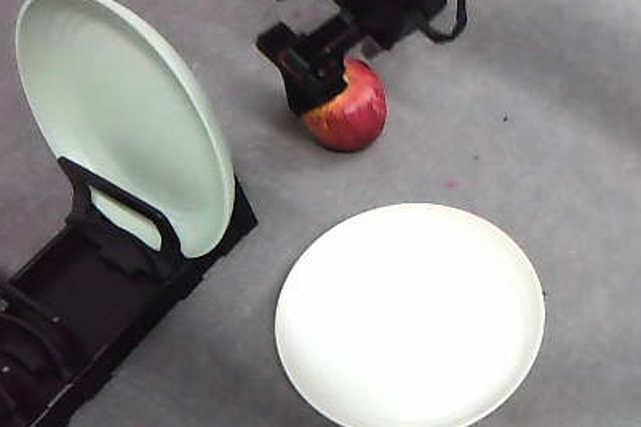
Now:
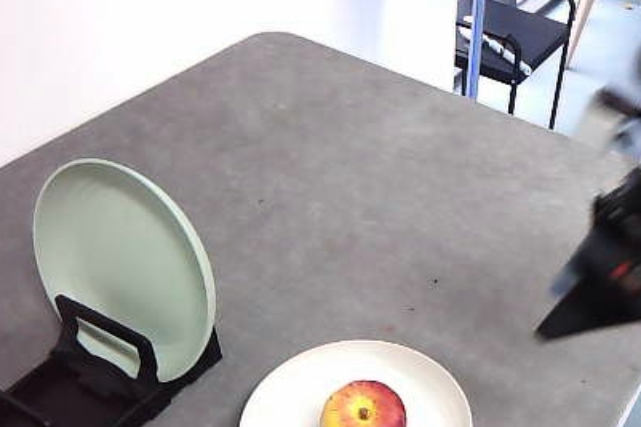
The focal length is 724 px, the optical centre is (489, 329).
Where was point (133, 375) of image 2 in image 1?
[157, 249]
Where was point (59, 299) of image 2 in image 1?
[62, 162]
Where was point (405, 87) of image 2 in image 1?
out of view
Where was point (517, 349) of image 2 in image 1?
[603, 210]
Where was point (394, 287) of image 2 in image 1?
[454, 128]
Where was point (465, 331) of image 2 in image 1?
[540, 187]
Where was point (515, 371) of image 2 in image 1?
[599, 240]
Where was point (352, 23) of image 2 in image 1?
out of view
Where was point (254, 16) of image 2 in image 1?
out of view
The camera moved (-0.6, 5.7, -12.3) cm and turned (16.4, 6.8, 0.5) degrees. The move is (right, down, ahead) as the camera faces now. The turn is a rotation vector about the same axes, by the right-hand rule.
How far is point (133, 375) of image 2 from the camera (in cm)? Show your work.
Match in image 1: (157, 249)
Lens distortion: small
Without the rotation = (157, 249) rotated by (-16.4, -6.8, -0.5) degrees = (42, 463)
Shift in x = 42 − 133 = -91 px
Pixels from centre = 42 − 489 = -447 px
Depth = (focal length × move right − pixels from centre × move ahead) / shift = (724 × (-0.6) − (-447) × (-12.3)) / (-91) = (-434.4 − 5498.1) / (-91) = -5932.5 / (-91) = 65.2 cm
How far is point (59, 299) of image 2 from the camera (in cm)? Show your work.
Match in image 1: (62, 162)
Lens distortion: small
Without the rotation = (62, 162) rotated by (-16.4, -6.8, -0.5) degrees = (-51, 372)
Shift in x = -51 − 59 = -110 px
Pixels from centre = -51 − 489 = -540 px
Depth = (focal length × move right − pixels from centre × move ahead) / shift = (724 × (-0.6) − (-540) × (-12.3)) / (-110) = (-434.4 − 6642) / (-110) = -7076.4 / (-110) = 64.3 cm
